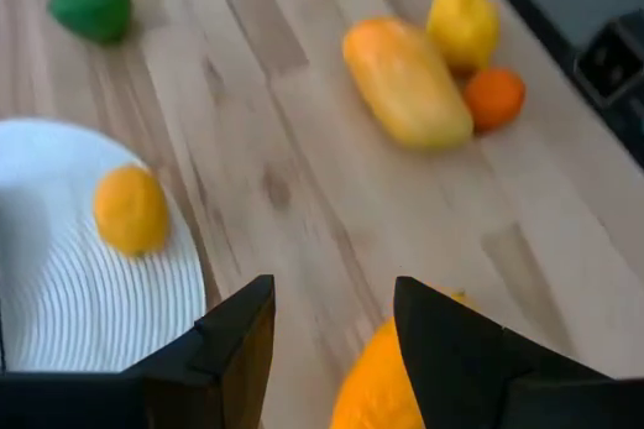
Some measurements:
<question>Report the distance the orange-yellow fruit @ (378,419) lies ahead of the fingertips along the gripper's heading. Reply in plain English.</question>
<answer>Depth-wise, along the approach, the orange-yellow fruit @ (378,419) lies in front of the fingers by 0.057 metres.</answer>
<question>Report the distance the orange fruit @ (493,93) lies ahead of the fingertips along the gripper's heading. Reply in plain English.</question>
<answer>Depth-wise, along the approach, the orange fruit @ (493,93) lies in front of the fingers by 0.202 metres.</answer>
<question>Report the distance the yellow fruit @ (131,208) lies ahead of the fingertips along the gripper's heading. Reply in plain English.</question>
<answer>Depth-wise, along the approach, the yellow fruit @ (131,208) lies in front of the fingers by 0.151 metres.</answer>
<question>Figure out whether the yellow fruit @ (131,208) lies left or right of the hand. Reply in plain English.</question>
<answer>Relative to my fingers, the yellow fruit @ (131,208) is on my left.</answer>
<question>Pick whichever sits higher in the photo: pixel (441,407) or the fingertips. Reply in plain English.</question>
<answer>In the photo, the fingertips appear higher than pixel (441,407).</answer>
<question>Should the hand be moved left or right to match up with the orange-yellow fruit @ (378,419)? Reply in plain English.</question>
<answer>Relative to my fingers, the orange-yellow fruit @ (378,419) is on my right.</answer>
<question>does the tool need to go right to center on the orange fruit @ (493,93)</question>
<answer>Yes</answer>
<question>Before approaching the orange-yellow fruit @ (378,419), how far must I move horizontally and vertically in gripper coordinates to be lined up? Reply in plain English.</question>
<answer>The sideways and vertical offset from the gripper's axis to the orange-yellow fruit @ (378,419) is 0.026 metres to the right and 0.103 metres down.</answer>
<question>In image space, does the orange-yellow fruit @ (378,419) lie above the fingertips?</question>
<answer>No.</answer>
